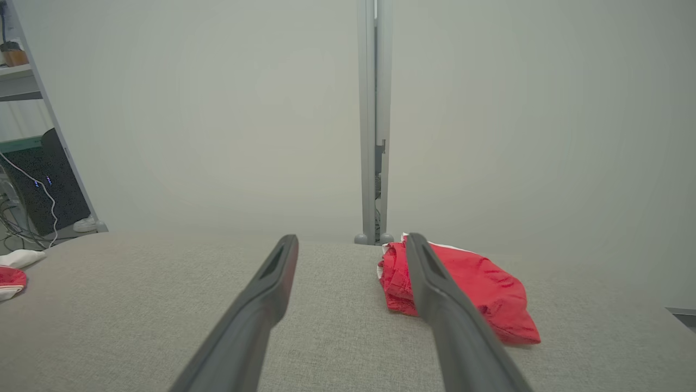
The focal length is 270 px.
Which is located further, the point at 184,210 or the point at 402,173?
the point at 184,210

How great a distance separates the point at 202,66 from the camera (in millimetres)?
677

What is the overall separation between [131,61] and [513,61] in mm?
941

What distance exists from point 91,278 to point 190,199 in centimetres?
46.9

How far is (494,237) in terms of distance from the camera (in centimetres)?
69.9

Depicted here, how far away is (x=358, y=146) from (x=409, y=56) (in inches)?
9.16

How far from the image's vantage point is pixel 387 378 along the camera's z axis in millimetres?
230

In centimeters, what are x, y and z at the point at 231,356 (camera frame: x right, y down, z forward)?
(-2.7, 3.7, 6.1)

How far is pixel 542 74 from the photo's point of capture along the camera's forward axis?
54.4 centimetres

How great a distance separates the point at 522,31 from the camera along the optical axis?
52.6 cm

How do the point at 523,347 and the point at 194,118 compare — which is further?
the point at 194,118

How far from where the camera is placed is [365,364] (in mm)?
243

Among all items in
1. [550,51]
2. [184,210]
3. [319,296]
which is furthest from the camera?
[184,210]

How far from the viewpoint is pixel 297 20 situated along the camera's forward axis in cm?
60.6

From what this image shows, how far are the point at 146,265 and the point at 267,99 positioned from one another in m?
0.46

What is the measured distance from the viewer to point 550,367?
23.6 cm

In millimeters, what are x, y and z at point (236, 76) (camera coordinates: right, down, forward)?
(-278, -301, 672)

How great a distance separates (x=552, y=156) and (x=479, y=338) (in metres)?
0.70

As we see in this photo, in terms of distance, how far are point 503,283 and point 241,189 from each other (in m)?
0.70

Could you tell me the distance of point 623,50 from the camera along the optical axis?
1.621ft

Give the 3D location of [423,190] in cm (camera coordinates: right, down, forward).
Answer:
(20.1, -1.2, 69.6)

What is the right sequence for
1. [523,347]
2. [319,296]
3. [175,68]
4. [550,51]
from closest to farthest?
[523,347] < [319,296] < [550,51] < [175,68]

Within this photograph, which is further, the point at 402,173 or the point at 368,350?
the point at 402,173
